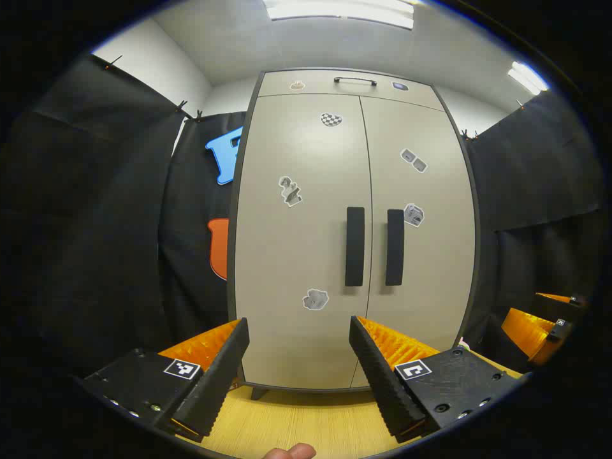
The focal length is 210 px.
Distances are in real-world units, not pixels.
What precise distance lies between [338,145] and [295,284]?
0.985ft

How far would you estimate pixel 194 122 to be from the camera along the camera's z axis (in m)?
0.803

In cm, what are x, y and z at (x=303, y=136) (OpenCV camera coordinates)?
(-0.4, -20.6, 35.8)

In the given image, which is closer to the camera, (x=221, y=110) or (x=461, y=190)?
(x=461, y=190)

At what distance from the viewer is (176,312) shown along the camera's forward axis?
72.2cm

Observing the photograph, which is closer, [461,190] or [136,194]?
[461,190]

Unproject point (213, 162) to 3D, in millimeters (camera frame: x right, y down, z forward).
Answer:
(-405, -336, 783)

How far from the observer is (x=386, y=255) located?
34.1 cm

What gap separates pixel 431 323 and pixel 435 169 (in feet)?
1.212

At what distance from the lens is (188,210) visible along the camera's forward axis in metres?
0.759

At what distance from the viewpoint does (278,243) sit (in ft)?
1.131

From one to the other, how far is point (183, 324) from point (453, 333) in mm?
1017

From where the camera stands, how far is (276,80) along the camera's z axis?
38.1 centimetres

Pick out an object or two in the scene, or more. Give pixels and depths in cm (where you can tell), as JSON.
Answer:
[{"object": "light wooden floor", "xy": [294, 421]}, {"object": "tall beige double-door shoe cabinet", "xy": [307, 223], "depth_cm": 34.7}, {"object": "handle", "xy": [355, 81], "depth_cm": 37.6}]

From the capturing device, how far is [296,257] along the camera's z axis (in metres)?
0.344

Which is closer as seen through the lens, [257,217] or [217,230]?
[257,217]

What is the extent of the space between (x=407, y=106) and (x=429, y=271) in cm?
43.6

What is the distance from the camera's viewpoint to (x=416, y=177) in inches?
13.80
